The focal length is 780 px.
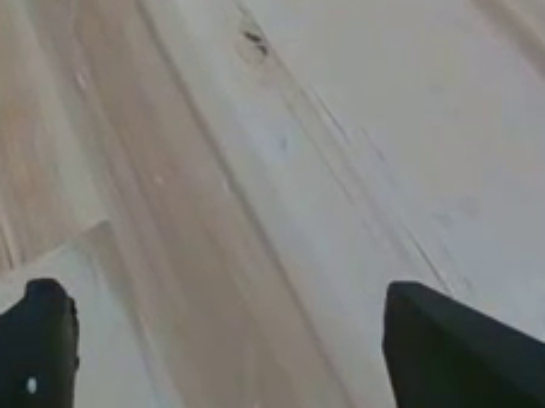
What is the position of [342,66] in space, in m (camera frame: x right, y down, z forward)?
(0.018, -0.036, 0.211)

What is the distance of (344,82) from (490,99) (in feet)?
0.118

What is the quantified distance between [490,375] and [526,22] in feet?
0.470

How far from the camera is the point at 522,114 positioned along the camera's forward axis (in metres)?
0.195

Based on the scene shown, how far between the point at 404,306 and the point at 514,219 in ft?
0.292

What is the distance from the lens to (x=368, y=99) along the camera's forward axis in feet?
0.672

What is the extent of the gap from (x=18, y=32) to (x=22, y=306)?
16.9 centimetres

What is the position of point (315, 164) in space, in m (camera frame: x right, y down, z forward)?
(0.010, -0.010, 0.200)

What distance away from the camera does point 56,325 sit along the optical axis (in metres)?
0.090

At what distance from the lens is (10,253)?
207mm

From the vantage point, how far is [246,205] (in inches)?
7.83

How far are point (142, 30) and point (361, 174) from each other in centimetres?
8.2

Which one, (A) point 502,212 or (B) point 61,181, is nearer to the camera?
(A) point 502,212

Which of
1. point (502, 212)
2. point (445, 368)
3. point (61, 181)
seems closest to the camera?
point (445, 368)

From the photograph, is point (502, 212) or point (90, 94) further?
point (90, 94)

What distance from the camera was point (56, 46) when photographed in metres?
0.235

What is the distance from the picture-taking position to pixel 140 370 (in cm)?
18.6

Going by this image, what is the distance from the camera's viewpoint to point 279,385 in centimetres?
17.9

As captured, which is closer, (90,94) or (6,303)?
(6,303)

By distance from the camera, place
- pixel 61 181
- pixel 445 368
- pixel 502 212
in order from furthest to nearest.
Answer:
pixel 61 181 > pixel 502 212 > pixel 445 368

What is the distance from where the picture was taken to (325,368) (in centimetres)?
17.8

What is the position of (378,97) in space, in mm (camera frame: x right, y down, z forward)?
(26, -27, 205)
